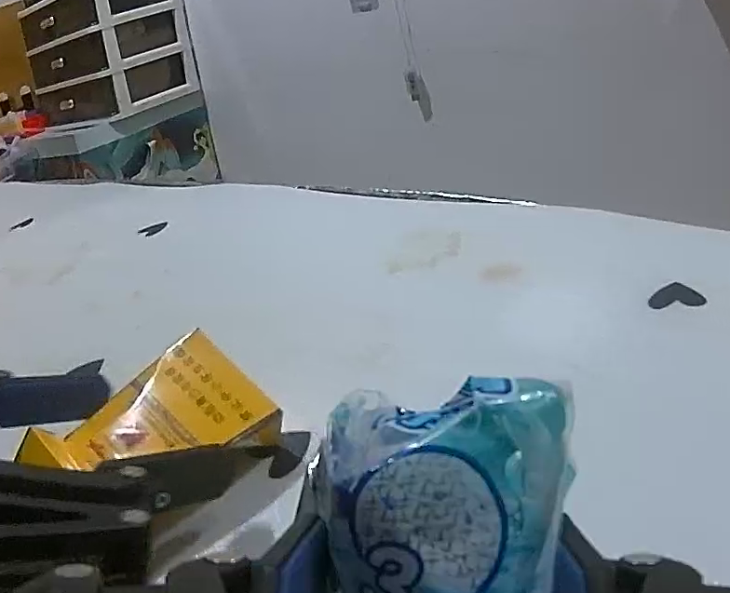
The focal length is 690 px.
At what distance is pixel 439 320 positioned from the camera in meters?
0.33

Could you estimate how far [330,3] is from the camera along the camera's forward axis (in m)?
1.09

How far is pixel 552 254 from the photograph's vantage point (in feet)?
1.20

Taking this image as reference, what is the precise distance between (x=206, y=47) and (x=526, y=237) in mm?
1140

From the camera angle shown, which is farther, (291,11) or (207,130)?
(207,130)

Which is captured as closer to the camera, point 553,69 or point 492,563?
point 492,563

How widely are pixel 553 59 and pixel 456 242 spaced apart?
2.001 feet

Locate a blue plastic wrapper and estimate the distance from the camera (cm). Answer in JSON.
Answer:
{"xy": [451, 532], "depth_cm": 10.9}

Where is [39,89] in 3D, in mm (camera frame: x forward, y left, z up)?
(1379, 729, 467)

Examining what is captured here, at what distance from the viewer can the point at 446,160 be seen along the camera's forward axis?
1.10m

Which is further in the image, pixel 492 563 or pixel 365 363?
pixel 365 363

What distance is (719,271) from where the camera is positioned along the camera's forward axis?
0.31 meters

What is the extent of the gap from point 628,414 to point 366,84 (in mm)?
981

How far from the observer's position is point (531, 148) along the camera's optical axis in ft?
3.25

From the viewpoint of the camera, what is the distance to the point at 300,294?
15.28 inches

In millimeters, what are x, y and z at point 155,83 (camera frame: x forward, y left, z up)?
(1317, 427, 433)

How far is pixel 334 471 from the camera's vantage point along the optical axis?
0.12m

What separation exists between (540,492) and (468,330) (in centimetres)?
20.5
